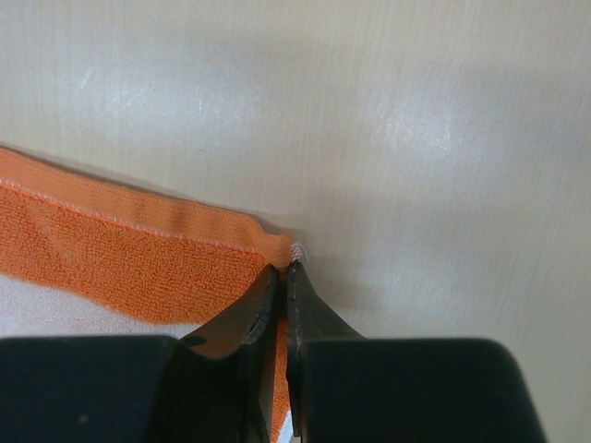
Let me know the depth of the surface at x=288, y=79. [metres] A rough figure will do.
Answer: approximately 0.13 m
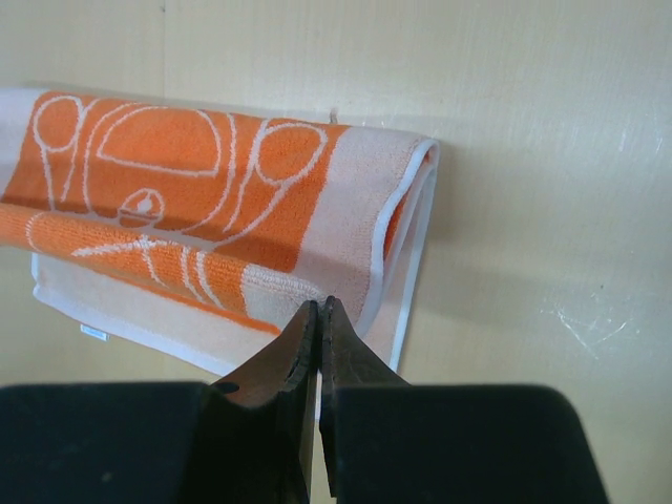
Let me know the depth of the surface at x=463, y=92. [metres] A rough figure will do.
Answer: approximately 0.23 m
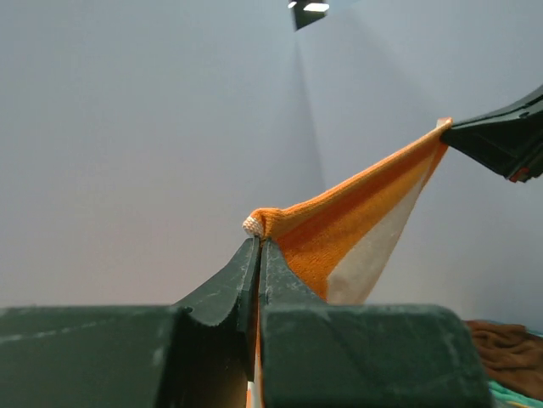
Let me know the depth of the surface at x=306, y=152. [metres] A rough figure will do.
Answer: approximately 1.03 m
